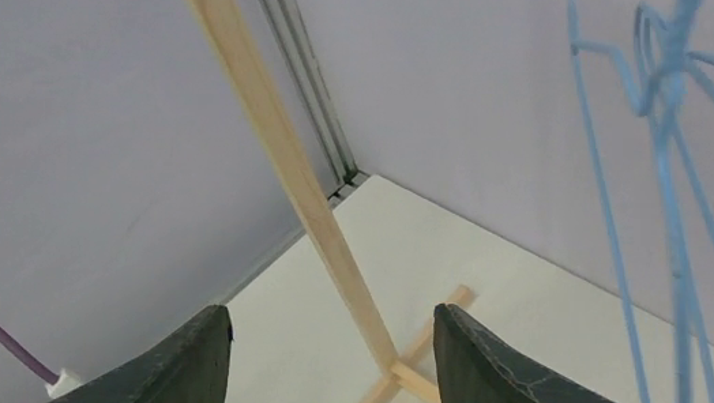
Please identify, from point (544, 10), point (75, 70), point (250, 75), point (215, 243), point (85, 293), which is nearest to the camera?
point (250, 75)

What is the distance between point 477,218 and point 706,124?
13.89 inches

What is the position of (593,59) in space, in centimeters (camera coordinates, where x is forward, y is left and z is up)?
(49.5, -19.2, 11.5)

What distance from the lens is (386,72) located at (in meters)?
0.73

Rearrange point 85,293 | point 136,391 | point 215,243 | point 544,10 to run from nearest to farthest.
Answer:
point 136,391
point 544,10
point 85,293
point 215,243

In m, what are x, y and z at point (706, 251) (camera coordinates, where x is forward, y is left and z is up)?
(0.531, -0.311, -0.045)

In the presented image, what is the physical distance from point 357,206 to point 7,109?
46.7 centimetres

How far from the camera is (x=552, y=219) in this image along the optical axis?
66.9 cm

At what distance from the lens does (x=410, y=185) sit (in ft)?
2.83

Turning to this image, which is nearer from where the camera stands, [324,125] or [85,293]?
[85,293]

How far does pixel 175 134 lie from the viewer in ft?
2.48

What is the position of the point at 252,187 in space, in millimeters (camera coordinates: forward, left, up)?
(874, 155, 20)

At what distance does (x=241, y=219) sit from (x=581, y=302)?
486mm

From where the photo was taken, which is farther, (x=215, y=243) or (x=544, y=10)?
(x=215, y=243)

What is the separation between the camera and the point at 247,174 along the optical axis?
85.7 cm

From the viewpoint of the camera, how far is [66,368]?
772 millimetres

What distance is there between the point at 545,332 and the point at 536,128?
9.00 inches

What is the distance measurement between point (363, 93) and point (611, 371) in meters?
0.45

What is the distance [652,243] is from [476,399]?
0.54m

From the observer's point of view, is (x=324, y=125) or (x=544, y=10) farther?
(x=324, y=125)

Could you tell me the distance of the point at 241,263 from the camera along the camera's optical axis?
914 millimetres

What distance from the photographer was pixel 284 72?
823 millimetres

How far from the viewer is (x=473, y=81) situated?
2.037 ft
